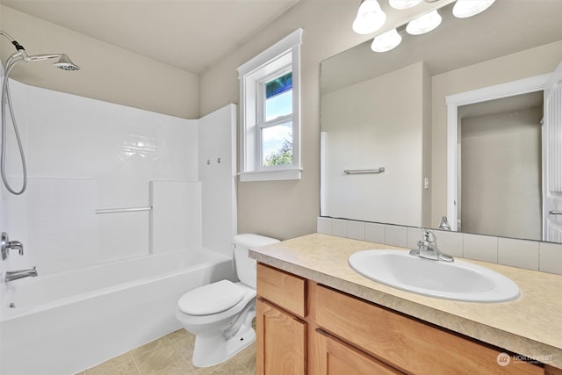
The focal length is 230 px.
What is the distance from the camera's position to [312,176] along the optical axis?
63.5 inches

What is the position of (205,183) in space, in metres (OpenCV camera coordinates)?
(-0.87, -0.05, 2.68)

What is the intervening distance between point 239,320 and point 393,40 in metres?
2.01

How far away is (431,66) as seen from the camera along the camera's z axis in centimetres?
111

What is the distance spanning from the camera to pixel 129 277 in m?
2.23

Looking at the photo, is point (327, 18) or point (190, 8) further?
point (190, 8)

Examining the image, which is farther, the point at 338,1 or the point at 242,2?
the point at 242,2

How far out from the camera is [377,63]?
50.8 inches

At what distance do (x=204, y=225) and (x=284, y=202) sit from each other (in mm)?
1312

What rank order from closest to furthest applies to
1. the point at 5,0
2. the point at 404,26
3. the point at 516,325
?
1. the point at 516,325
2. the point at 404,26
3. the point at 5,0

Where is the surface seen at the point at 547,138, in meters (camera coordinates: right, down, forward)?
(0.97, -0.18, 0.84)

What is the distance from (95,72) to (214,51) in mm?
1121

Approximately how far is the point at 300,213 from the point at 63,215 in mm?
1984

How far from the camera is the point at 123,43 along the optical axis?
2.23 m

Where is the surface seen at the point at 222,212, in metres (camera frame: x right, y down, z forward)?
(-0.60, 0.26, 2.41)

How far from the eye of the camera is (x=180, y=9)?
1787mm

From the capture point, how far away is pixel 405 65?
1197 millimetres

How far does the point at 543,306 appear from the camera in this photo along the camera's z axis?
0.60 metres

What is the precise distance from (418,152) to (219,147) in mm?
1858

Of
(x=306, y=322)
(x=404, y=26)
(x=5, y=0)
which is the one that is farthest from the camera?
(x=5, y=0)

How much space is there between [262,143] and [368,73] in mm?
1108

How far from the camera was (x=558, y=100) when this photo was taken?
32.9 inches

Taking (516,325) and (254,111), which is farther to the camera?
(254,111)
